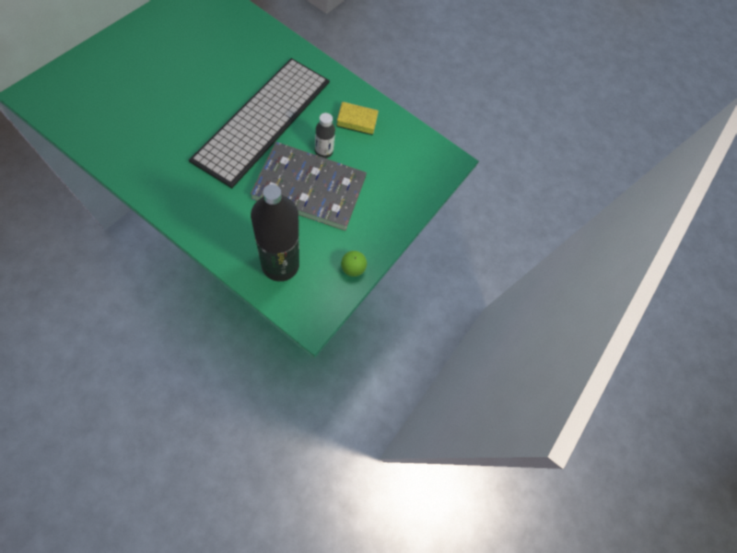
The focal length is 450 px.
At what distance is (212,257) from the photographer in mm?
1044

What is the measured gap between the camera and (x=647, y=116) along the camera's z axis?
240.2 centimetres

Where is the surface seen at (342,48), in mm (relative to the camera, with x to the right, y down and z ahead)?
(-133, -1152, 2293)

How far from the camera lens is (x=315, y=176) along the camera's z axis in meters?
1.134

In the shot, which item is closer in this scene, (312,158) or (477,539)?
(312,158)

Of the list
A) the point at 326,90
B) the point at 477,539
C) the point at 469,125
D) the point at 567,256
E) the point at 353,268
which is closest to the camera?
the point at 353,268

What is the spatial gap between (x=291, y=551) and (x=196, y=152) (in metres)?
1.247

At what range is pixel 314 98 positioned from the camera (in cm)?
124.9

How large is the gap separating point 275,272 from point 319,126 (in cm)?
37.7

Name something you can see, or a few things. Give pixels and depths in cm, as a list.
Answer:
- bottle (276, 234): 83.0 cm
- book (312, 184): 112.4 cm
- sponge (356, 118): 121.3 cm

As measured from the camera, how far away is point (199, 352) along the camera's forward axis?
1.647 metres

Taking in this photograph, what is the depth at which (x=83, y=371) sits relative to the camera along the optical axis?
5.155ft

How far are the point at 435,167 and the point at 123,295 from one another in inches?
48.77

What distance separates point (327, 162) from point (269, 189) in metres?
0.409

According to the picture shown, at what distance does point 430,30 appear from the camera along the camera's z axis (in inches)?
95.48

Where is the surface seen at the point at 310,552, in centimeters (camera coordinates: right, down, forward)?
(-18.8, 88.8, 146.1)

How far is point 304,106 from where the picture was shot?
1.224m

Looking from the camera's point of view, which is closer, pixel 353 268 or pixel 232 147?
pixel 353 268
